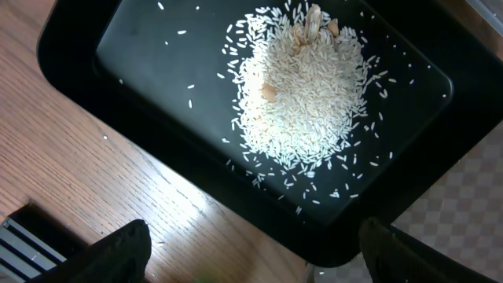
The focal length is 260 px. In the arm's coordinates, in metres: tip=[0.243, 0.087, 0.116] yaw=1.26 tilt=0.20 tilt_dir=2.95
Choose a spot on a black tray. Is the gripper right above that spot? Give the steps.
Black tray: at (118, 71)
Going straight down, the gripper lands at: (256, 144)
Offset right in the image: about -0.112 m
Offset up in the image: about 0.058 m
Image right, in the arm's axes = (cos(yaw), sin(yaw)) = (cos(1.26), sin(1.26)) = (0.306, 0.952)
Image up, in the arm's axes = (-sin(yaw), cos(yaw)) = (-0.952, 0.306)
Move = offset right * image right + offset up * image up = -0.112 * (0.306, 0.952) + 0.058 * (-0.952, 0.306) = (-0.089, -0.089) m
New position = tip + move = (0.243, 0.087) + (-0.089, -0.089) = (0.154, -0.002) m
Length of the move = sqrt((-0.089)^2 + (-0.089)^2) = 0.126 m
Lined up (within 0.02 m)? 0.126 >= 0.02, so no
